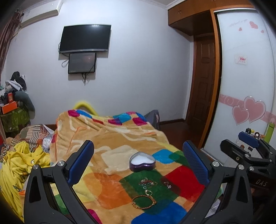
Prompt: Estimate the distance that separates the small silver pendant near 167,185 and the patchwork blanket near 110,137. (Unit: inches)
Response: Somewhere around 14 inches.

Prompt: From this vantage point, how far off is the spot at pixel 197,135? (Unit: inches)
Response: Estimated at 70 inches.

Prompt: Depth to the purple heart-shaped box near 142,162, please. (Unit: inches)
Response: Close to 15 inches.

